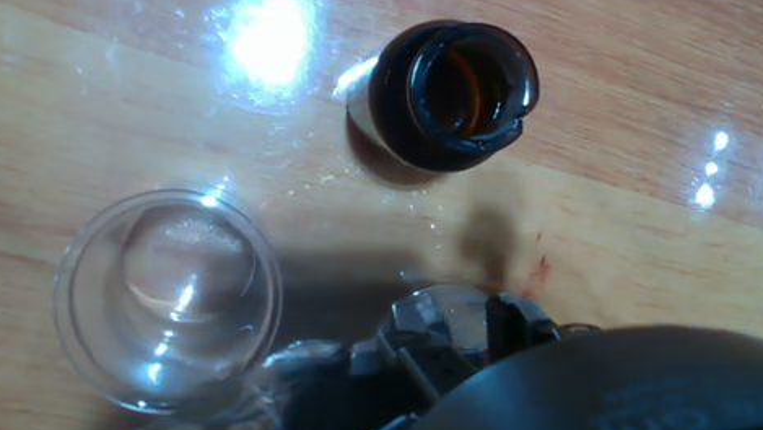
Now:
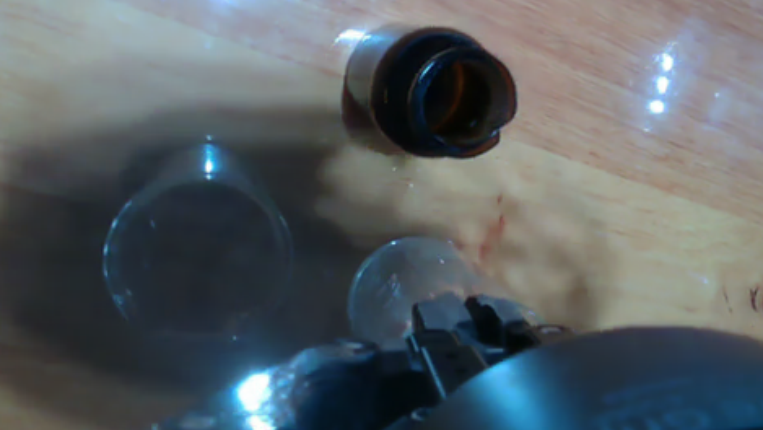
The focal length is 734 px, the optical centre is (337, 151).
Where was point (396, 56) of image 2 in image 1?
[393, 52]
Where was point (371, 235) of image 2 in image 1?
[393, 286]
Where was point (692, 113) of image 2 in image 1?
[752, 126]
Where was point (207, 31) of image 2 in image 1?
[190, 62]
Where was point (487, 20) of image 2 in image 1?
hidden
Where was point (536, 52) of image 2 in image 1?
[562, 67]
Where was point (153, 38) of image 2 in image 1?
[131, 72]
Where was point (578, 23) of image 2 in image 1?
[606, 32]
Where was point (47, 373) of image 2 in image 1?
out of view
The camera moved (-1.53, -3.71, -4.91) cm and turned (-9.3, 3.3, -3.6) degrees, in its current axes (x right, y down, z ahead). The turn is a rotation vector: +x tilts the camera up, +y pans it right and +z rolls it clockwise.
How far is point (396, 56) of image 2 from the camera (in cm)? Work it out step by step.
In image 1: (393, 52)
Lens distortion: small
Corrected for the turn = (393, 52) rotated by (9.3, -3.3, 3.6) degrees = (362, -70)
Parallax in y = -70 - 56 = -126 px
Pixels from centre = -70 - 151 = -221 px
Depth = (focal length * move down - pixels from centre * move ahead) / parallax = (734 * (-3.71) - (-221) * (-4.91)) / (-126) = (-2723.14 - 1085.11) / (-126) = -3808.25 / (-126) = 30.2 cm
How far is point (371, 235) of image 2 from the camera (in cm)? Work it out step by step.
In image 1: (393, 286)
Lens distortion: small
Corrected for the turn = (393, 286) rotated by (9.3, -3.3, 3.6) degrees = (345, 167)
Parallax in y = 167 - 235 = -68 px
Pixels from centre = 167 - 151 = 16 px
Depth = (focal length * move down - pixels from centre * move ahead) / parallax = (734 * (-3.71) - 16 * (-4.91)) / (-68) = (-2723.14 - (-78.56)) / (-68) = -2644.58 / (-68) = 38.9 cm
